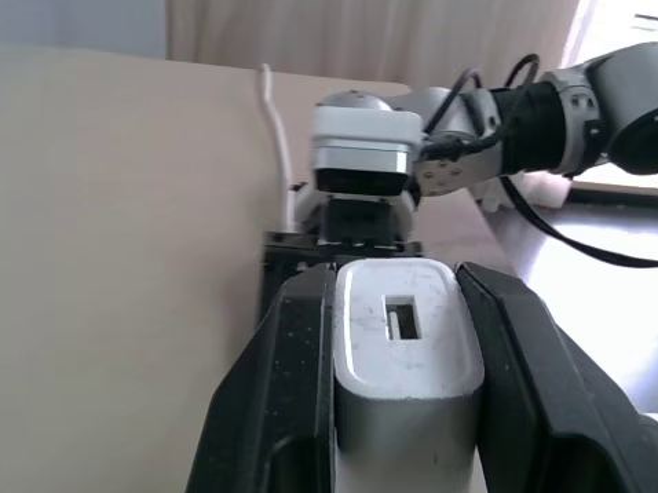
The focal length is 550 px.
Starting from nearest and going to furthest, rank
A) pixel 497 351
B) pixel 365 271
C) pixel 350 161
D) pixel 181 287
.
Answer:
pixel 497 351 < pixel 365 271 < pixel 350 161 < pixel 181 287

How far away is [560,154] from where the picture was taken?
1.119 ft

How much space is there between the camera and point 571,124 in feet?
1.063

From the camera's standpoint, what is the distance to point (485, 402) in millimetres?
76

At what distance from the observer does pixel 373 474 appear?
0.081m

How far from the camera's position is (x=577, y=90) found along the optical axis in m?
0.325

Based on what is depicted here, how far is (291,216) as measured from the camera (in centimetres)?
31.0

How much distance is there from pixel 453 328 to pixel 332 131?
0.535 feet

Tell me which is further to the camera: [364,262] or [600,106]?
[600,106]

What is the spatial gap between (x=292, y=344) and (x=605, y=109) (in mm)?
321

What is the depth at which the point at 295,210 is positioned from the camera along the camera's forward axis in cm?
30.4

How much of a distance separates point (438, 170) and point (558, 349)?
0.288 metres

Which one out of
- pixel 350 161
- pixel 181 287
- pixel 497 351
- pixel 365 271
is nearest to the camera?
pixel 497 351

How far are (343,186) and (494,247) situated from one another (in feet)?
0.578

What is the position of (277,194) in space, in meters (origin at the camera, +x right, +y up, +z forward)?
(-0.040, 0.040, 0.422)

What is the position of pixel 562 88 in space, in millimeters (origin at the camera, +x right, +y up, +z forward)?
(144, 97, 328)

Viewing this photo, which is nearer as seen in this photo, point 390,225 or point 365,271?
point 365,271

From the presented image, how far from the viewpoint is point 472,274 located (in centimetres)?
9.1

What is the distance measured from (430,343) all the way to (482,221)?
35.3 cm

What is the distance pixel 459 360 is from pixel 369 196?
0.202 meters

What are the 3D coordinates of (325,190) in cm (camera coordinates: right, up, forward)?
(-0.2, 2.7, 26.4)

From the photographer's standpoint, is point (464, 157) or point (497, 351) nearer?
point (497, 351)

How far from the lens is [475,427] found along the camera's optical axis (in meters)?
0.077
